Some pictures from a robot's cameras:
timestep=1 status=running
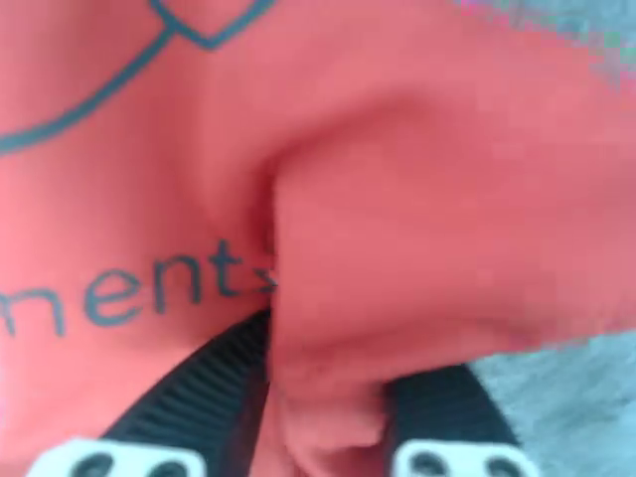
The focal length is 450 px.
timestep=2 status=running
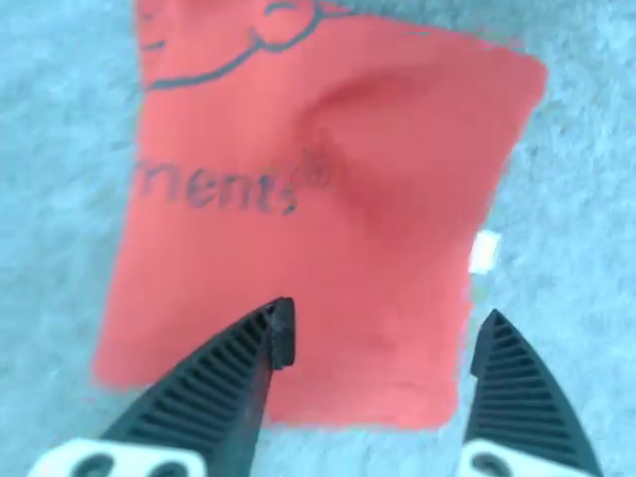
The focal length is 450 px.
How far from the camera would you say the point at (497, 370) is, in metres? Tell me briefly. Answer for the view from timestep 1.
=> Around 0.123 m.
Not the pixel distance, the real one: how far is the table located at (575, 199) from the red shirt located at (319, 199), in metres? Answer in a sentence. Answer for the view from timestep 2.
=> My estimate is 0.121 m.
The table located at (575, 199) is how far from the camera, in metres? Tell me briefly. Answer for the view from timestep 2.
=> About 0.208 m.
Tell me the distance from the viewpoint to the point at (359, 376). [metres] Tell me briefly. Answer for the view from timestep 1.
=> 0.105 m or so.
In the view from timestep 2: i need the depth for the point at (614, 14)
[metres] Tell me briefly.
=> 0.191 m, roughly.
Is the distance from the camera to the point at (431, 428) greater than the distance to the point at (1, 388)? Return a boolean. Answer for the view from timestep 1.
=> False
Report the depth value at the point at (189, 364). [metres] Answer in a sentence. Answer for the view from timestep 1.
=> The camera is 0.099 m from the point at (189, 364).
